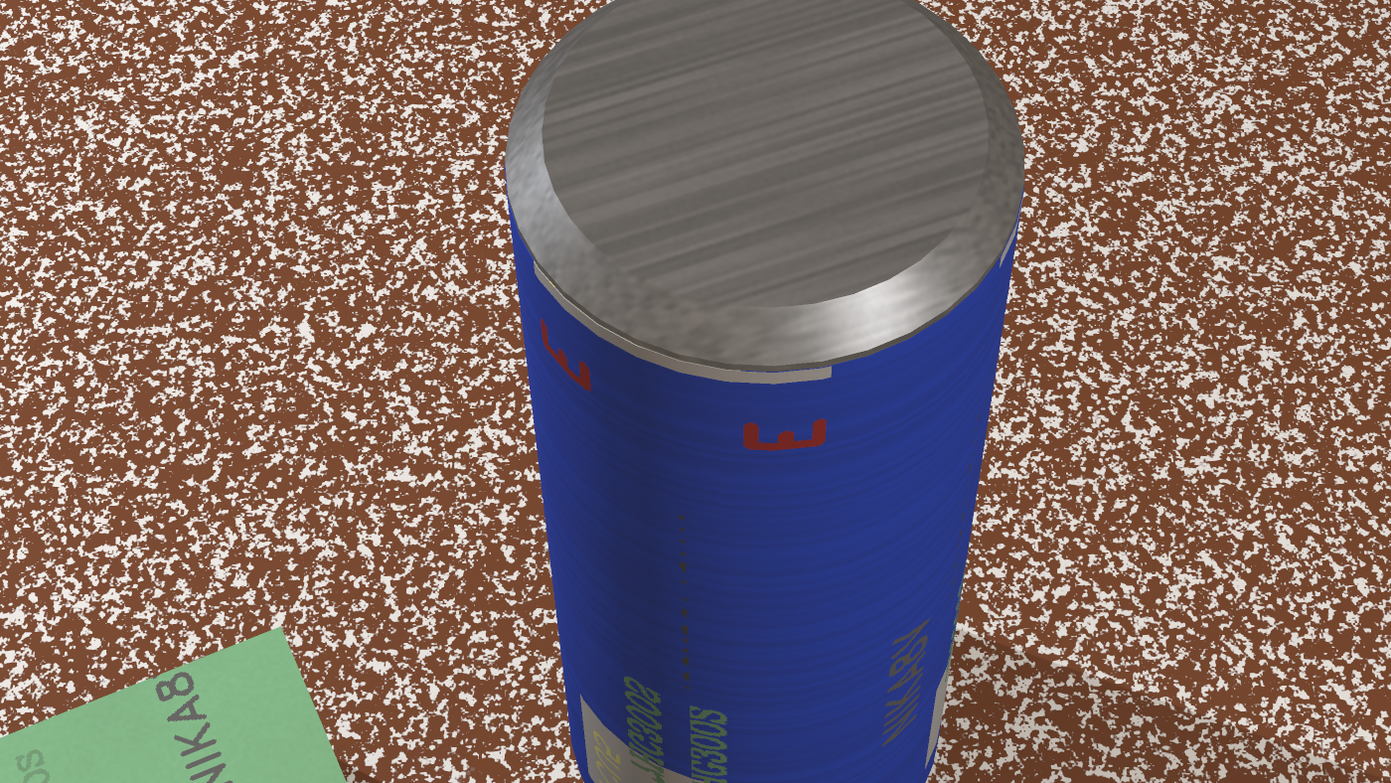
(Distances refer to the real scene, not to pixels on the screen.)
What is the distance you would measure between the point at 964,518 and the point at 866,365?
2.11 inches

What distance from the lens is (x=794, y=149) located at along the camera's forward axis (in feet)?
0.816

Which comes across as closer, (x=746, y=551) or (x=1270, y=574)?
(x=746, y=551)

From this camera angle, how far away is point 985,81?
0.255 metres

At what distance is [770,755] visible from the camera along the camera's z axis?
30.9 centimetres

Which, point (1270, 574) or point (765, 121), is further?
point (1270, 574)

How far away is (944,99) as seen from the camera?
0.252m

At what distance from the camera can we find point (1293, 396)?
1.288 feet

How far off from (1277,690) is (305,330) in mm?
162

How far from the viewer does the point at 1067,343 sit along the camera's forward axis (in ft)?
1.308

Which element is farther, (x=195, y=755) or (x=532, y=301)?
(x=195, y=755)

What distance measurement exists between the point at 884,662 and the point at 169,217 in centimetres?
17.3

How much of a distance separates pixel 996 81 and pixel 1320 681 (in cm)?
14.4

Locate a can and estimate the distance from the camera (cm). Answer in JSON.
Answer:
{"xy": [761, 375], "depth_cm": 24.0}

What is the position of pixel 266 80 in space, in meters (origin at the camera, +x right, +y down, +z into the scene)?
(-0.075, -0.054, 0.432)

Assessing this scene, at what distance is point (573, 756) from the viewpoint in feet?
1.177

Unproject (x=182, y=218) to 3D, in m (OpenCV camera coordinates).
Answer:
(-0.086, -0.029, 0.415)

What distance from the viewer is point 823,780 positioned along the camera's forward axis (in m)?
0.318
